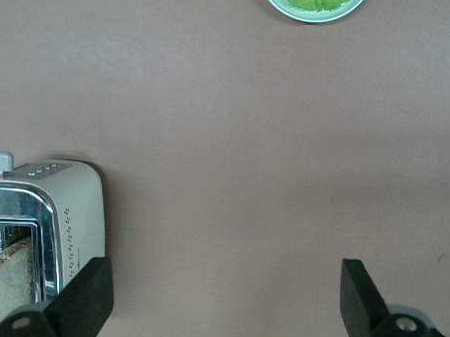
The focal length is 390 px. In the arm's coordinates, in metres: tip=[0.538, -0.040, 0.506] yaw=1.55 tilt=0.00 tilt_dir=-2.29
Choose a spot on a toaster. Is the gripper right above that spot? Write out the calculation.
Toaster: pixel (45, 202)
Spot straight below the gripper: (245, 146)
Gap right in the image ≈ -0.259 m
Gap up in the image ≈ -0.048 m
Image right, in the arm's axes = (cos(yaw), sin(yaw)) = (cos(1.55), sin(1.55)) = (0.021, 1.000)
Image up, in the arm's axes = (-sin(yaw), cos(yaw)) = (-1.000, 0.021)
Move = gap right × image right + gap up × image up = -0.259 × (0.021, 1.000) + (-0.048) × (-1.000, 0.021) = (0.043, -0.260) m
Target = tip + move = (0.538, -0.040) + (0.043, -0.260) = (0.581, -0.300) m
Length of the move = √(0.043² + (-0.260)²) = 0.264 m
Lined up (within 0.02 m)? 0.264 ≥ 0.02, so no
